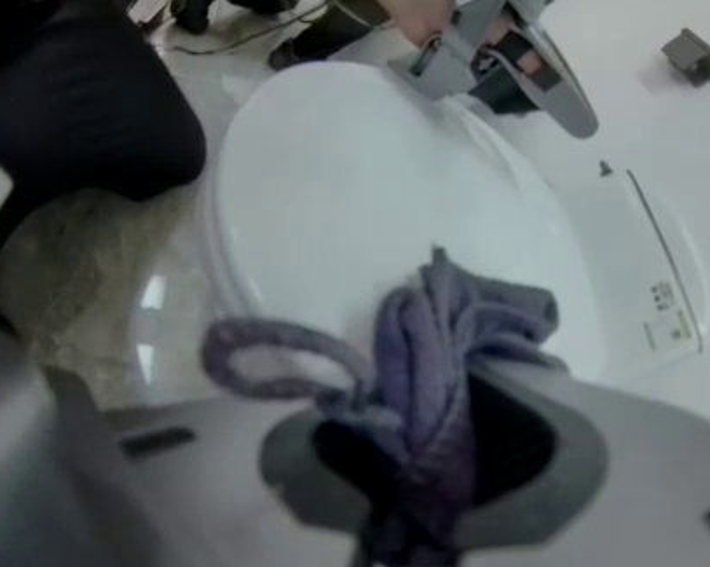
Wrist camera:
**For this photo, is the spot at pixel <597, 428> or the spot at pixel <232, 91> closer to the camera? Format: JSON**
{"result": "spot at pixel <597, 428>"}

**For this image, determine the depth of the spot at pixel <206, 96>. Measure in cm. Format: JSON**
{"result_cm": 55.4}

**Let me know the depth of the spot at pixel <667, 334>. Measure in cm. Format: JSON**
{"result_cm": 23.2}

**If I'm looking through this camera, how far away is the spot at pixel <648, 245> (cm)? Format: JSON**
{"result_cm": 26.8}

**I'm wondering how far the spot at pixel <667, 334> is from the spot at pixel <648, 245>. Measure in cm. Format: JSON**
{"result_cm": 15.8}

**If I'm looking through this camera, how far away is the spot at pixel <297, 54> (cm)? Format: JSON**
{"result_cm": 62.7}

**Give me the range from the camera to the spot at pixel <414, 440>. Measure in cm. Format: JSON**
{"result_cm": 7.5}

